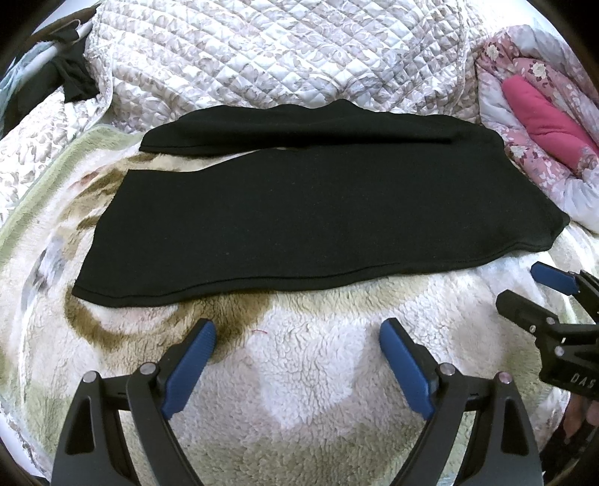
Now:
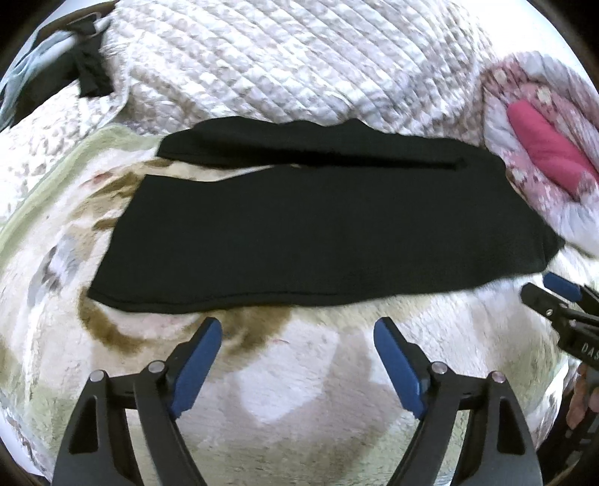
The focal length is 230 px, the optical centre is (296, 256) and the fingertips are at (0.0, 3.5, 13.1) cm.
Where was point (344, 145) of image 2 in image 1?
[335, 125]
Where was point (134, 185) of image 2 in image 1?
[119, 181]
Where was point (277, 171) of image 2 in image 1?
[263, 155]
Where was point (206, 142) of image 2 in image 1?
[191, 133]
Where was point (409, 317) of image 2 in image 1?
[402, 301]
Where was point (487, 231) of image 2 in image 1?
[489, 206]
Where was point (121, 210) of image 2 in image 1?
[105, 207]
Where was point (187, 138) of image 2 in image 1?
[171, 130]
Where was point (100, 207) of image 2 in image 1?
[86, 206]
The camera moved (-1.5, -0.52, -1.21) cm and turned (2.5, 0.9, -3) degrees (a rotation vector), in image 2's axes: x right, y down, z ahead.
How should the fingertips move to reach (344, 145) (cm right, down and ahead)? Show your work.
In image 1: (335, 125)
Lens distortion: too large to triangulate
Depth ≈ 25.3 cm
Right of the camera ≈ 5.9 cm
Down from the camera ≈ -13.6 cm
Offset = (right, down, depth) − fingertips = (5.9, -13.6, 25.3) − (0.0, 3.5, 13.1) = (5.9, -17.1, 12.2) cm
Between the fingers? no
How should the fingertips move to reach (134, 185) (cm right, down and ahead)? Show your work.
In image 1: (119, 181)
Lens distortion: too large to triangulate
Depth ≈ 20.2 cm
Right of the camera ≈ -18.1 cm
Down from the camera ≈ -8.0 cm
Offset = (right, down, depth) − fingertips = (-18.1, -8.0, 20.2) − (0.0, 3.5, 13.1) = (-18.1, -11.5, 7.1) cm
Between the fingers? no
